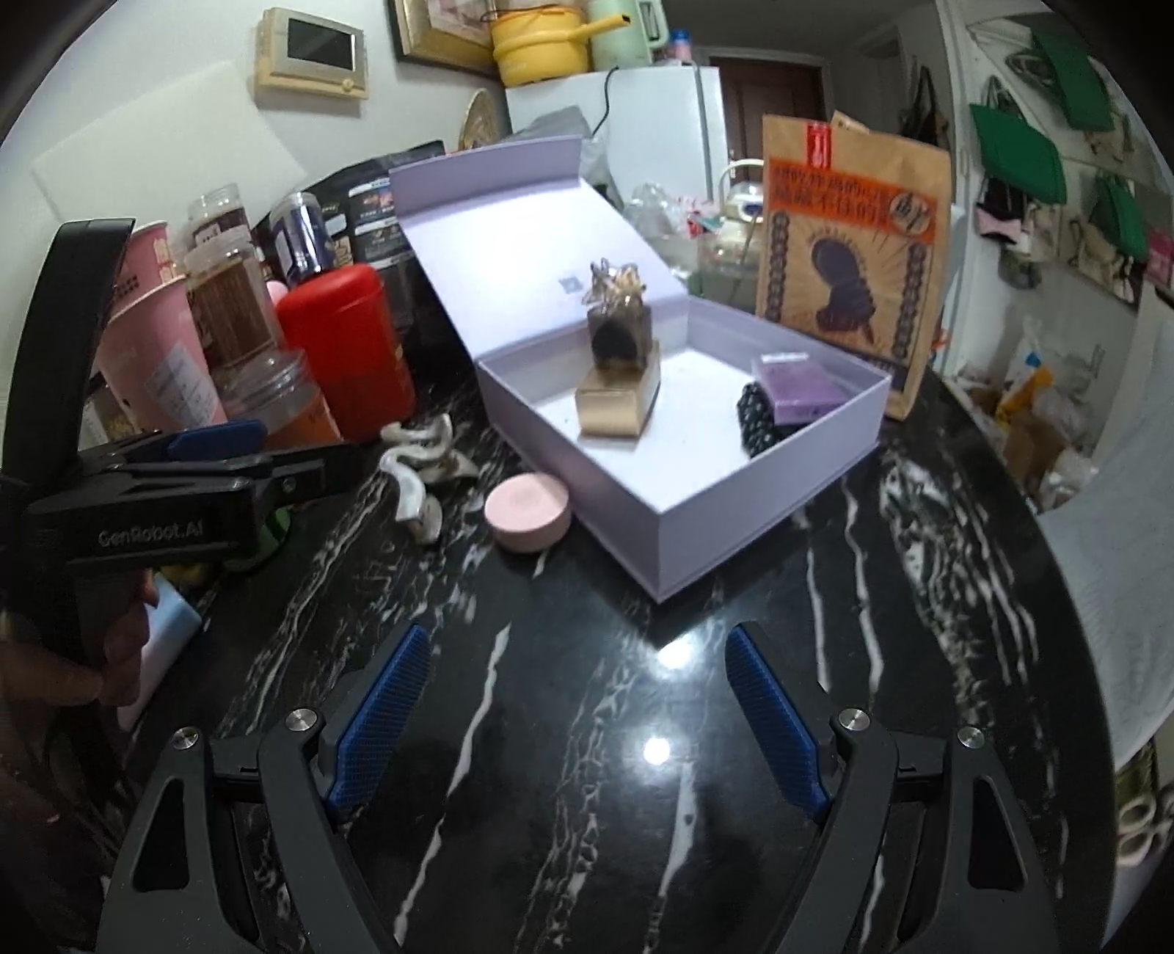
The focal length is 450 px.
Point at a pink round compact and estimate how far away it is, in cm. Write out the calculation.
Location: (527, 511)
Edges: (491, 528), (568, 497)
Size in pixels = sqrt((568 - 491)^2 + (528 - 497)^2) = 83 px
Actual size: about 4.7 cm
Distance = focal length * actual size / size in pixels = 450 * 4.7 / 83 = 25.5 cm
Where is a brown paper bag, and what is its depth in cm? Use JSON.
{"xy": [858, 207], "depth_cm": 23.4}
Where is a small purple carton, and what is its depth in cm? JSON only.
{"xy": [800, 392], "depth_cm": 25.8}
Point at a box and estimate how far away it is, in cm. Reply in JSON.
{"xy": [503, 227], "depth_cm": 38.5}
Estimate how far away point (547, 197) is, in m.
0.413
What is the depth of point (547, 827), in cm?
14.4
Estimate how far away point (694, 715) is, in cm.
17.3
